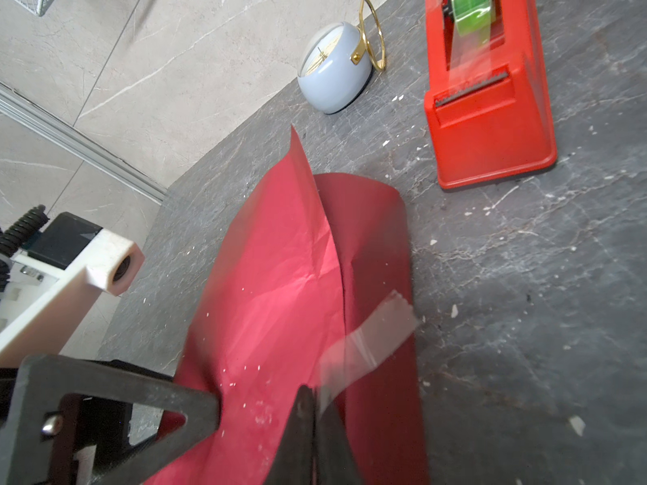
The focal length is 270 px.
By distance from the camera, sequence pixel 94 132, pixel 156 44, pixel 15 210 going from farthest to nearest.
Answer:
pixel 94 132, pixel 15 210, pixel 156 44

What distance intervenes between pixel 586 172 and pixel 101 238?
0.276 m

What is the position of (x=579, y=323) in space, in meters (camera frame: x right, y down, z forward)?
(0.114, 0.034, 0.124)

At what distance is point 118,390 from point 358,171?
8.95 inches

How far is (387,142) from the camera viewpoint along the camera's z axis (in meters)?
0.254

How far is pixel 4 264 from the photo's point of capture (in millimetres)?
141

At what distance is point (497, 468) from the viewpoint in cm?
12.0

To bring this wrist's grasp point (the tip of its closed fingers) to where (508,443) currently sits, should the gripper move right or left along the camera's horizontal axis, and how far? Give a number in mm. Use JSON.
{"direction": "right", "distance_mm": 85}

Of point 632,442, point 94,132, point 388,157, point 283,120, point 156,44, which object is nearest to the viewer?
point 632,442

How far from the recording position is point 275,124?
0.441m

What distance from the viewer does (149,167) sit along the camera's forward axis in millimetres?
713

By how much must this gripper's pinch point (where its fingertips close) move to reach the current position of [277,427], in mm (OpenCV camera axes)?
(-15, 19, 15)

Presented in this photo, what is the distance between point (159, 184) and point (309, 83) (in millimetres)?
646

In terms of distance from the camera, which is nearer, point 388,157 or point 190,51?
point 388,157

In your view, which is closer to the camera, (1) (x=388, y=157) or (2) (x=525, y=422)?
(2) (x=525, y=422)

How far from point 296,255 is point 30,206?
2.422ft

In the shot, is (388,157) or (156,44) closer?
(388,157)

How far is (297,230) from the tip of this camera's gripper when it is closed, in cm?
7.2

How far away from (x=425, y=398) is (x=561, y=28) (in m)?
0.249

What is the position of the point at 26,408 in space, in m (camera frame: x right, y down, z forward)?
(-0.111, 0.058, 0.098)

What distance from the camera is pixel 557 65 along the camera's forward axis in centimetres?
18.4

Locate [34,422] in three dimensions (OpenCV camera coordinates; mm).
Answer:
(-109, 64, 99)

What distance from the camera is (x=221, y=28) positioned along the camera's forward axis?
1.467 ft

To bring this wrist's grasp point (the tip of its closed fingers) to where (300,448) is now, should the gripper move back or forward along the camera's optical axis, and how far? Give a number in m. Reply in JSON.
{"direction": "back", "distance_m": 0.028}

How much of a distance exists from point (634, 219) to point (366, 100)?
0.246 metres

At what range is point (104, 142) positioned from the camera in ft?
2.141

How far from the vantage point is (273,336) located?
130 mm
